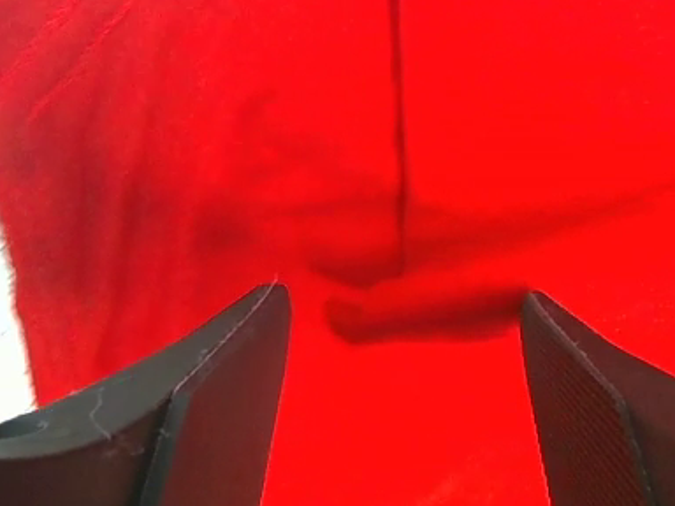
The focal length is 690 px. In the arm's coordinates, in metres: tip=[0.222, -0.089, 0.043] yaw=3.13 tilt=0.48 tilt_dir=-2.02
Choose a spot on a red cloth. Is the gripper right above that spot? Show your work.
Red cloth: pixel (651, 71)
Spot straight below the gripper: (378, 254)
Gap right in the picture ≈ 0.066 m
Gap up in the picture ≈ 0.043 m
Picture right, in the arm's axes = (cos(yaw), sin(yaw)) = (cos(3.13), sin(3.13)) = (-1.000, 0.012)
Picture up, in the arm's axes = (-sin(yaw), cos(yaw)) = (-0.012, -1.000)
Move = gap right × picture right + gap up × picture up = 0.066 × (-1.000, 0.012) + 0.043 × (-0.012, -1.000) = (-0.067, -0.042) m
Goal = tip + move = (0.222, -0.089) + (-0.067, -0.042) = (0.155, -0.131) m
Length of the move = √((-0.067)² + (-0.042)²) = 0.079 m
Lined up (within 0.02 m)? 0.079 ≥ 0.02, so no
